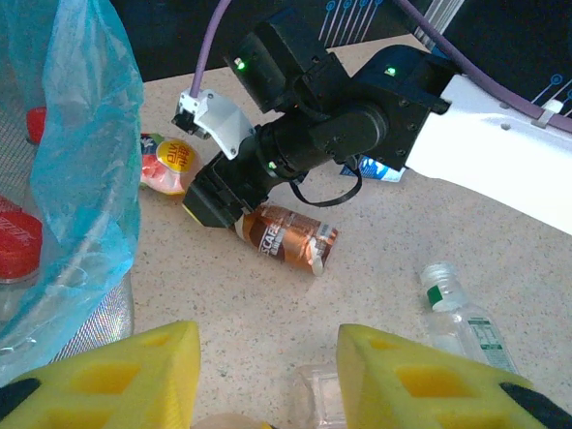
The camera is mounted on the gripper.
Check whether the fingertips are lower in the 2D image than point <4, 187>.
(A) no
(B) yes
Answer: B
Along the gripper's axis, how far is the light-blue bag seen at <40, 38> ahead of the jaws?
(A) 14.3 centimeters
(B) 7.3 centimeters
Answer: A
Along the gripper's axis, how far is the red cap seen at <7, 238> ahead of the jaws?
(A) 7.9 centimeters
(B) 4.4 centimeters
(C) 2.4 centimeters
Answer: A
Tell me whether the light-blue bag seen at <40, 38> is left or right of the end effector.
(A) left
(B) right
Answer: A
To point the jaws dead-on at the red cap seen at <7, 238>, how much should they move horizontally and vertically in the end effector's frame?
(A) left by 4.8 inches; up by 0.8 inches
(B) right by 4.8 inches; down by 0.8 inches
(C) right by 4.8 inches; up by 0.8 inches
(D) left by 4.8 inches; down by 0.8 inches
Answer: D
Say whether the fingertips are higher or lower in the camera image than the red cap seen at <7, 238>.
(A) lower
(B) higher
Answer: A
